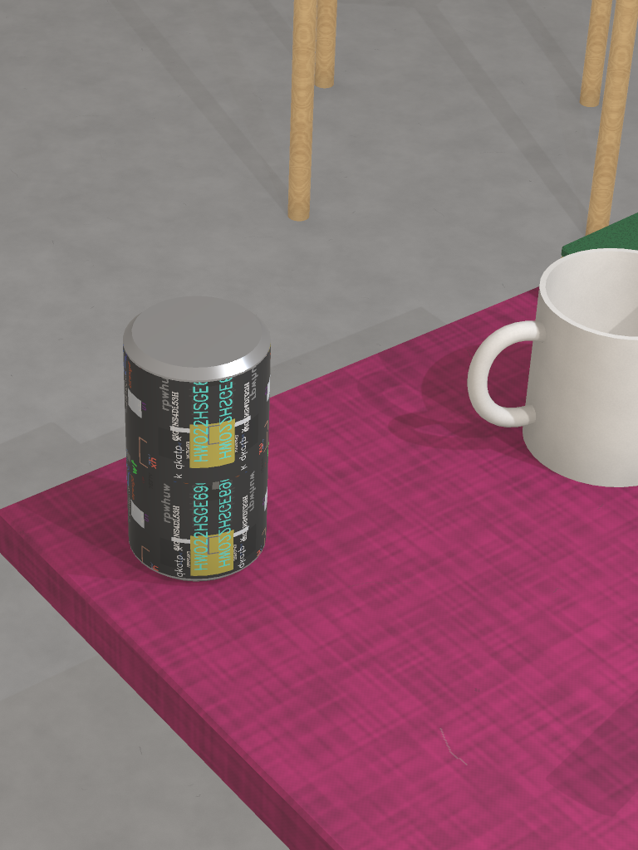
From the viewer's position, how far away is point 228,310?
0.892m

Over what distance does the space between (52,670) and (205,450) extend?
3.275ft

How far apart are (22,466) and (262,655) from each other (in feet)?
4.028

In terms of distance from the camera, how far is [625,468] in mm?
989

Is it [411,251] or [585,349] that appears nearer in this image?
[585,349]

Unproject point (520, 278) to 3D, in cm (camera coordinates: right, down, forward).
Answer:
(24.7, -18.0, 241.9)

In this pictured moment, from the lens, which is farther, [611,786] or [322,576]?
[322,576]

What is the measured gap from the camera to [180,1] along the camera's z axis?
3043 mm

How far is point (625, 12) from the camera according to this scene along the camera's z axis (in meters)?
2.309

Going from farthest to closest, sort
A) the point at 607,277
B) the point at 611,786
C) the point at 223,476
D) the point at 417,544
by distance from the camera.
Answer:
the point at 607,277 > the point at 417,544 > the point at 223,476 > the point at 611,786

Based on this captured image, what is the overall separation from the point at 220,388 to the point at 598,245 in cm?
33.2

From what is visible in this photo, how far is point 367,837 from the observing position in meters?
0.801

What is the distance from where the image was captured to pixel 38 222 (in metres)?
2.489

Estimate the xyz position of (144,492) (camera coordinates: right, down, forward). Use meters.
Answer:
(-0.080, 0.031, 0.901)

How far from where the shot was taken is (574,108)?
2.795 metres

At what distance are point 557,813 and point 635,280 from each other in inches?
12.50

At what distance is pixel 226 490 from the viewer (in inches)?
35.17
